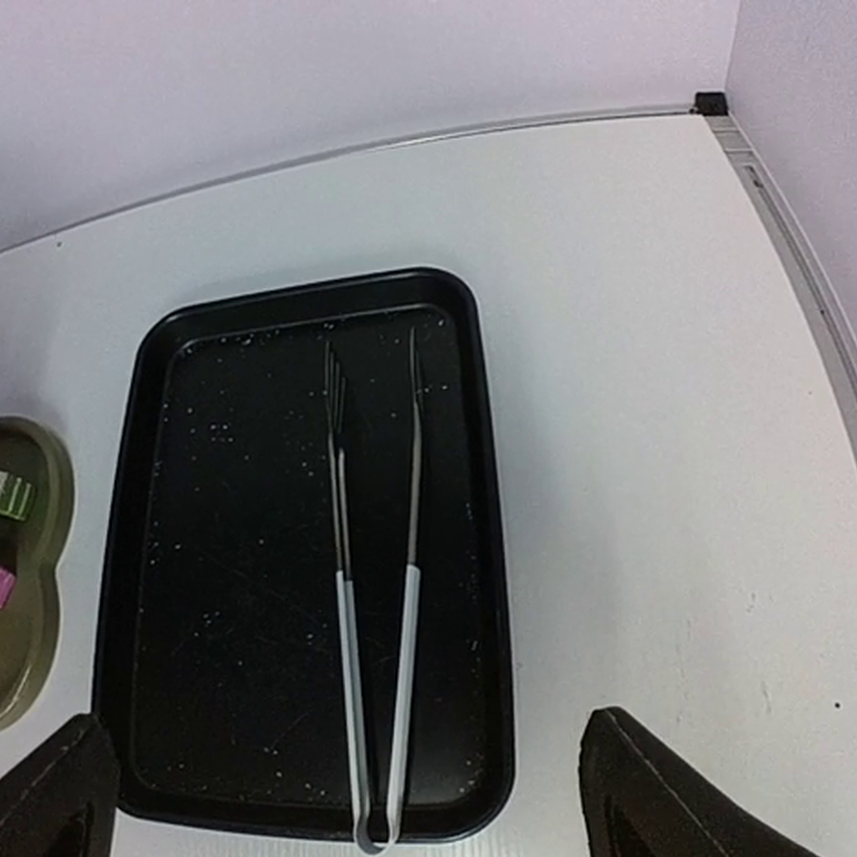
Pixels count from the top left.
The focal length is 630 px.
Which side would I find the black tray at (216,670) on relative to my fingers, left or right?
left
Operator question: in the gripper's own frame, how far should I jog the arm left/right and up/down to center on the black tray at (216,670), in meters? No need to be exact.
left: 0.08 m / down: 0.19 m
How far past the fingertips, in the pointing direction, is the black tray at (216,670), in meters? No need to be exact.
approximately 0.19 m
